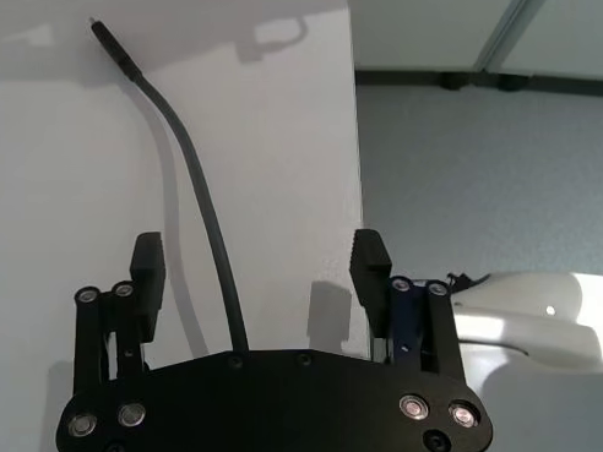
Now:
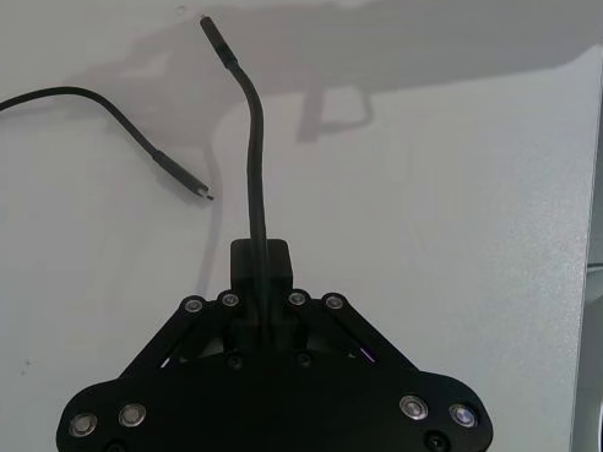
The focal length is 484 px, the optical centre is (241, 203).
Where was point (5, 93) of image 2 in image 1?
out of view
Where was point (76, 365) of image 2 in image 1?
out of view
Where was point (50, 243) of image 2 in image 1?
out of view
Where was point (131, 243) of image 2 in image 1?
out of view
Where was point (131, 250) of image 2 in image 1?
out of view
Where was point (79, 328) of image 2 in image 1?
out of view
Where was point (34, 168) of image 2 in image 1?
out of view
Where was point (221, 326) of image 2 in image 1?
on the gripper
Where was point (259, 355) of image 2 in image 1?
on the gripper
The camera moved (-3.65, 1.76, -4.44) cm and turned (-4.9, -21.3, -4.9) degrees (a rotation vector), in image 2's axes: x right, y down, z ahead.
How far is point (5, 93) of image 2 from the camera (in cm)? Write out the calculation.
Match in image 1: out of view, so can't triangulate
Estimated depth ≈ 34.1 cm
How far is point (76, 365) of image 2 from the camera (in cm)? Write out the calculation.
Match in image 1: out of view, so can't triangulate
Estimated depth ≈ 23.4 cm
